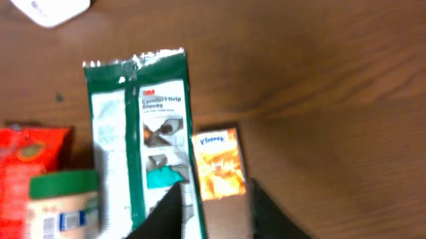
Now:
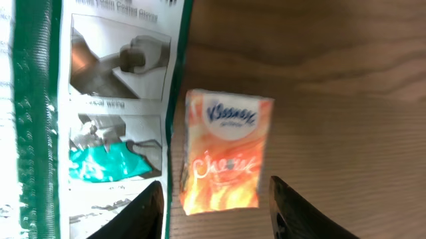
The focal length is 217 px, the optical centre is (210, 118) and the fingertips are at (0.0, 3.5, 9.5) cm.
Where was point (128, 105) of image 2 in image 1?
[167, 149]
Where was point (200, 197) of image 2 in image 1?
[207, 188]
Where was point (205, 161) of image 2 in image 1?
[204, 166]
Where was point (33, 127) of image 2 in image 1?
[133, 166]
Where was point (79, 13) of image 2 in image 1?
[145, 117]
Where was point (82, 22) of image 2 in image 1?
[146, 120]
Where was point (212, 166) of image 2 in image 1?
[207, 168]
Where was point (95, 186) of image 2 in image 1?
[158, 190]
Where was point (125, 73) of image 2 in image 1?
[164, 134]
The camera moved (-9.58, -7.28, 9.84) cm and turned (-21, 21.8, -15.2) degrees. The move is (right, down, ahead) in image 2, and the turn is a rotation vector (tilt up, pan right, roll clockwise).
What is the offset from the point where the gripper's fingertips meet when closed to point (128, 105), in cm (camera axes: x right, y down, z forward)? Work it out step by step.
Same point in image 1: (167, 149)
Lens distortion: small
Corrected for the turn = (167, 149) rotated by (21, -21.8, 15.2) degrees = (70, 39)
Shift in y = 39 - 105 = -66 px
Pixels from centre = 39 - 118 = -79 px
Depth = (focal length * move down - pixels from centre * move ahead) / shift = (217 * (-7.28) - (-79) * 9.84) / (-66) = (-1579.76 - (-777.36)) / (-66) = -802.4 / (-66) = 12.2 cm
Right of the camera = (x - centre x) * depth / focal length = (128 - 210) * 12.2 / 217 = -4.6 cm
Down from the camera = (y - centre y) * depth / focal length = (105 - 118) * 12.2 / 217 = -0.7 cm
From the fingertips = (right, down, depth) - fingertips = (-4.6, -0.7, 12.2) - (0.0, 3.5, 9.5) = (-4.6, -4.2, 2.7) cm
Between the fingers? no
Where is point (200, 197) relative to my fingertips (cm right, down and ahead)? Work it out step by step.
Same point in image 1: (207, 188)
Lens distortion: small
Corrected for the turn = (207, 188) rotated by (21, -21.8, 15.2) degrees = (113, 94)
Shift in y = 94 - 197 = -103 px
Pixels from centre = 94 - 118 = -24 px
Depth = (focal length * move down - pixels from centre * move ahead) / shift = (217 * (-7.28) - (-24) * 9.84) / (-103) = (-1579.76 - (-236.16)) / (-103) = -1343.6 / (-103) = 13.0 cm
Right of the camera = (x - centre x) * depth / focal length = (200 - 210) * 13.0 / 217 = -0.6 cm
Down from the camera = (y - centre y) * depth / focal length = (197 - 118) * 13.0 / 217 = 4.7 cm
From the fingertips = (right, down, depth) - fingertips = (-0.6, 4.7, 13.0) - (0.0, 3.5, 9.5) = (-0.6, 1.2, 3.5) cm
Between the fingers? no
